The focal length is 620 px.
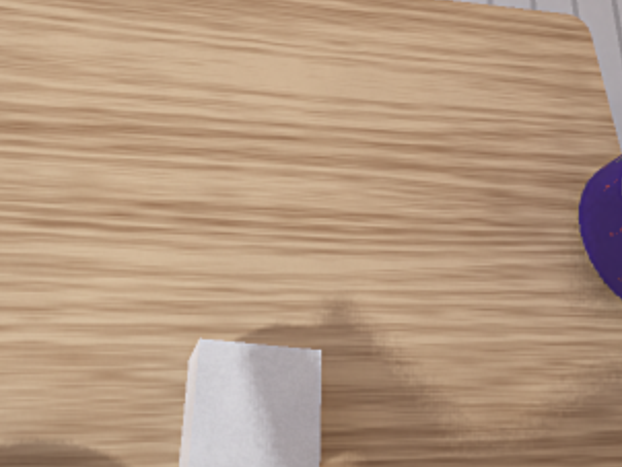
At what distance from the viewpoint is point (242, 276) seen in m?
0.22

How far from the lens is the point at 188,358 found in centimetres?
20.8

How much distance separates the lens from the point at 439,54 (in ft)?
0.94

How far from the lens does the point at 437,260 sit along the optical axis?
248 mm

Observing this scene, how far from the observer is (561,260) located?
0.26 meters

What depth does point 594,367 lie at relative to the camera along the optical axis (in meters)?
0.25

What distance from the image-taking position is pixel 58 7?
0.798ft

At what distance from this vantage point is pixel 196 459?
16.4 centimetres

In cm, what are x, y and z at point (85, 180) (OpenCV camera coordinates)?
(-8.3, -2.0, 22.1)

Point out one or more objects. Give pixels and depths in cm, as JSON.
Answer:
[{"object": "block", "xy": [252, 412], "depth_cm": 17.3}]
